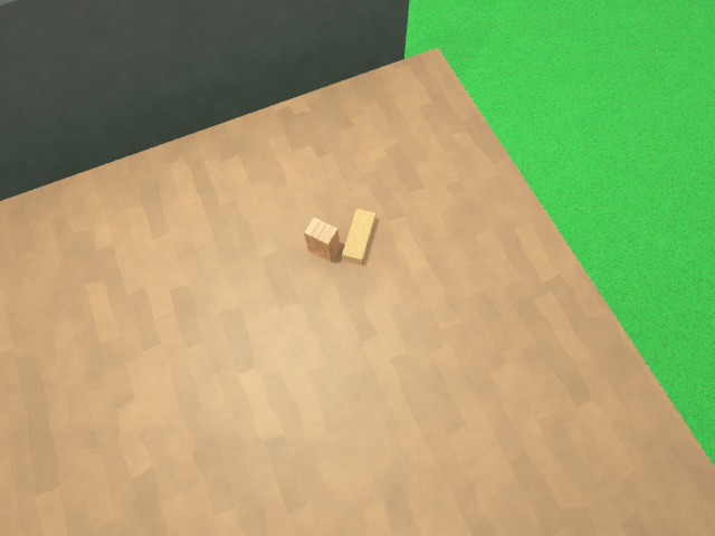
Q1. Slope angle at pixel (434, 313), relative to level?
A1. Roughly 0 degrees

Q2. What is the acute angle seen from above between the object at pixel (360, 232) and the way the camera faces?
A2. Roughly 18 degrees

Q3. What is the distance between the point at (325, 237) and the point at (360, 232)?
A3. Roughly 0.084 m

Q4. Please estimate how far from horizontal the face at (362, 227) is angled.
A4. Roughly 0 degrees

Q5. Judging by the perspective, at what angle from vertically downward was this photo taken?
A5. Roughly 22 degrees

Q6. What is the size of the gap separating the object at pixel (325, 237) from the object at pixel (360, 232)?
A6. Roughly 0.011 m

